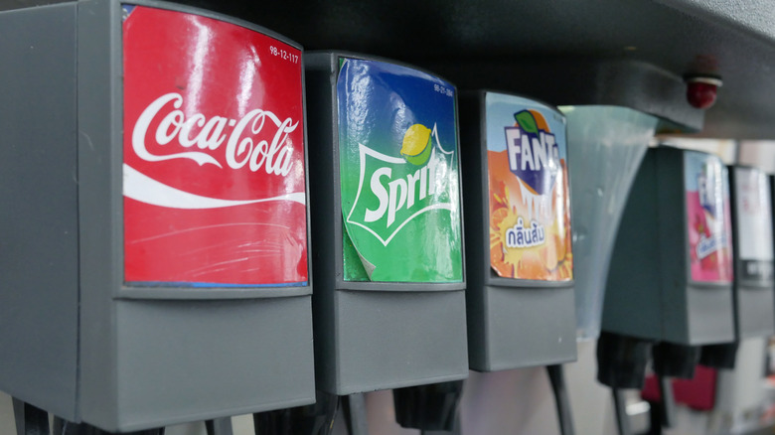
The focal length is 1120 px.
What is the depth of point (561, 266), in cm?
57.3
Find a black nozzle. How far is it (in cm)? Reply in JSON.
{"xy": [428, 405], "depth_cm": 57.9}
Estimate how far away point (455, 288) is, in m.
0.51
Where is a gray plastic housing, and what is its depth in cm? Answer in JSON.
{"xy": [368, 311], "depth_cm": 47.2}
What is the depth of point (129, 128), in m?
0.40
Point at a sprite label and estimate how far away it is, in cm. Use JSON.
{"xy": [398, 174], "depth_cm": 48.4}
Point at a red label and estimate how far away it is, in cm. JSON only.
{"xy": [211, 153], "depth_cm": 42.1}
